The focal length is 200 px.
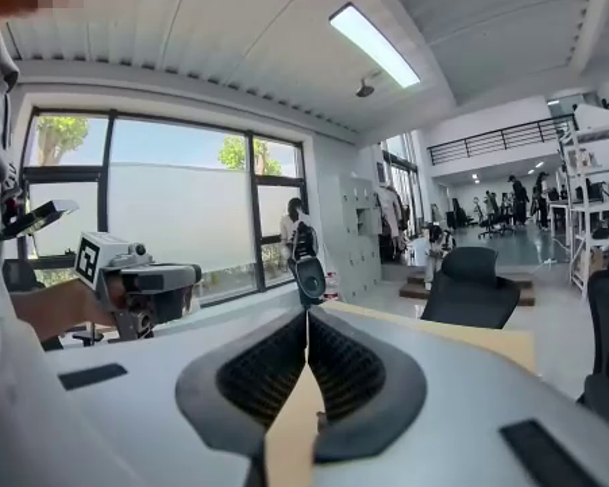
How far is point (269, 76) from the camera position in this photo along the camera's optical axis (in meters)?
1.728

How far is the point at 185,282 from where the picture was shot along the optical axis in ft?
0.797

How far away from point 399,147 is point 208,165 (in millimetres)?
4731

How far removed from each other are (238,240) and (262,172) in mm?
1006

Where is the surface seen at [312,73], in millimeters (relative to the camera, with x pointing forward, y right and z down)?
(1745, 80, -1839)

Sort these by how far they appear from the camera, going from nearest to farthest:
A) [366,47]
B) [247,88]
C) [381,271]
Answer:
1. [366,47]
2. [247,88]
3. [381,271]

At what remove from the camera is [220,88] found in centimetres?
177.2

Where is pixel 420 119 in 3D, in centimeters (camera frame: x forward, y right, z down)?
(252.3, 183.1, -188.0)

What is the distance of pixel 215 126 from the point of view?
2.142m

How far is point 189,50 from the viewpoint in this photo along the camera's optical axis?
3.864 feet

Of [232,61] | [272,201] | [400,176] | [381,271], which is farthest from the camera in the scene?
[400,176]

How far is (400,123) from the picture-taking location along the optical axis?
276.8 cm

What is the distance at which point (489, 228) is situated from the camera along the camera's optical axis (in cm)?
429.6

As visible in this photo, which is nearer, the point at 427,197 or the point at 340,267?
the point at 340,267

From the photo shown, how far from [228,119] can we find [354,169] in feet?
7.695

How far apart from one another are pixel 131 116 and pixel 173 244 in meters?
1.473

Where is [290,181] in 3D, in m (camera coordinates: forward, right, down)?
(2.940, -0.207, -0.923)

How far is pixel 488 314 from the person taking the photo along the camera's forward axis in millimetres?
680

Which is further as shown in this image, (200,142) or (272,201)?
(272,201)

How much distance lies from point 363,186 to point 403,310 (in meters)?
1.829

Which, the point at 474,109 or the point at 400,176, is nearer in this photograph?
the point at 474,109

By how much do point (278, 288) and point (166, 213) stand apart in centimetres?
166.7

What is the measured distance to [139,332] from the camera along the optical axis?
23.5 centimetres
